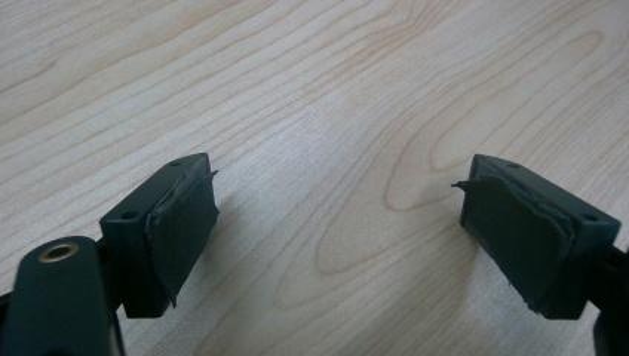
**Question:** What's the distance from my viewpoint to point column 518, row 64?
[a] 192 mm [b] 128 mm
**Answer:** [b]

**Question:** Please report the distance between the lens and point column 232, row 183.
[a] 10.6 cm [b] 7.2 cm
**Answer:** [a]

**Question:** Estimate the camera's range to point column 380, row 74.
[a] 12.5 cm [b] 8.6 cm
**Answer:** [a]

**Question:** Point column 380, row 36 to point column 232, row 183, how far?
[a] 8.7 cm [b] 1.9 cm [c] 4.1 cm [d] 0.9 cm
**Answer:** [a]

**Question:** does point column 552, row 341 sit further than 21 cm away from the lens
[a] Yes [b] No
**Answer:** [b]

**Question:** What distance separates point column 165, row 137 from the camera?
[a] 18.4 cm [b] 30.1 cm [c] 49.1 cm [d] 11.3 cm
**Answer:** [d]

